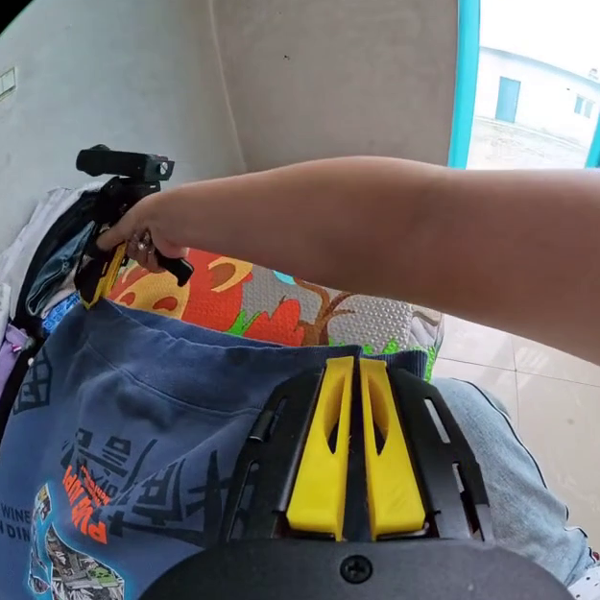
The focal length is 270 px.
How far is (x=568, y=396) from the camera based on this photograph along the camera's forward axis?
69.5 cm

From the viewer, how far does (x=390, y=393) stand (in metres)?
0.091

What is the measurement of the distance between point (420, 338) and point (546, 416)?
3.288 feet

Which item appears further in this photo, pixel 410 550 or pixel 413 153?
pixel 413 153

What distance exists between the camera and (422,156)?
106.3cm

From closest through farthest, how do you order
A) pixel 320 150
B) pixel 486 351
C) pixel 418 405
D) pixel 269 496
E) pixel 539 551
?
1. pixel 269 496
2. pixel 418 405
3. pixel 539 551
4. pixel 486 351
5. pixel 320 150

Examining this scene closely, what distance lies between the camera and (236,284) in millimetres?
363

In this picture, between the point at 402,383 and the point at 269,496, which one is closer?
the point at 269,496

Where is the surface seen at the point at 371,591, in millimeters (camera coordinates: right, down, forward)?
(10, 54, 29)

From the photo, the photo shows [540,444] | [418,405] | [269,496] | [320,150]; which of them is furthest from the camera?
[320,150]

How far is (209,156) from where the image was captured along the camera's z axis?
119.1cm

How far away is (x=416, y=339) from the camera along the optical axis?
9.88 inches

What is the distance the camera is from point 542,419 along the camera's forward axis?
0.674m

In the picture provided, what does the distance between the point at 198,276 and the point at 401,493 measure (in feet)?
1.309

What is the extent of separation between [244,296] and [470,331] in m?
1.095

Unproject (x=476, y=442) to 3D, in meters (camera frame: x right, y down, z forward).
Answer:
(0.179, 0.142, 0.209)

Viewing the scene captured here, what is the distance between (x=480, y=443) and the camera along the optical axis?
208mm

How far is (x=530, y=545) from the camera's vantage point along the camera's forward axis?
0.126 meters

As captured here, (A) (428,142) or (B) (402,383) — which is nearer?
(B) (402,383)

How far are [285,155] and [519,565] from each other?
1512 mm

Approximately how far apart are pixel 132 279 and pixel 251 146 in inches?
45.29

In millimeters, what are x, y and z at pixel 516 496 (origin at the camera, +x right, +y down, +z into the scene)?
(217, 198, 164)

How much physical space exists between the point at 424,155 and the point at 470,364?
0.950 meters
